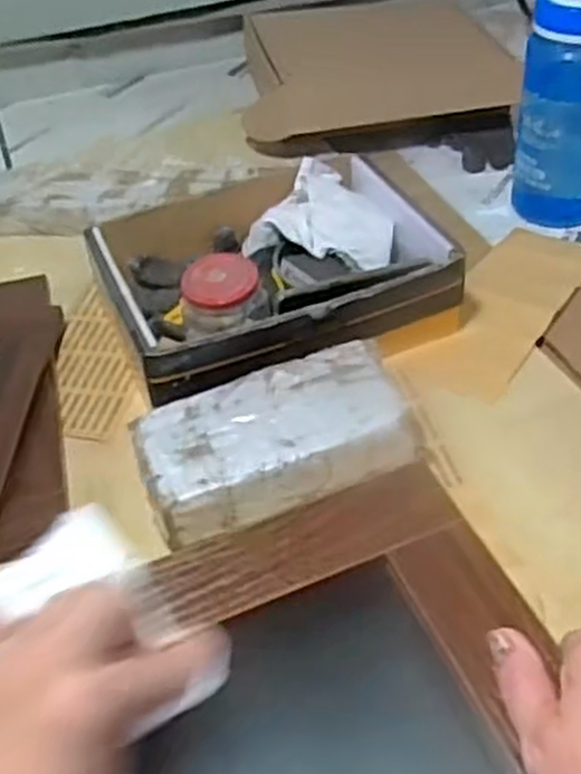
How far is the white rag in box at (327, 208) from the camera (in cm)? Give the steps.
Edge pixels: (242, 242), (393, 242)
Actual span ~ 15.2 cm
Span in pixels = 393 - 242 = 151 px
Focal length ~ 880 px
Depth = focal length * actual span / span in pixels = 880 * 15.2 / 151 = 88.6 cm
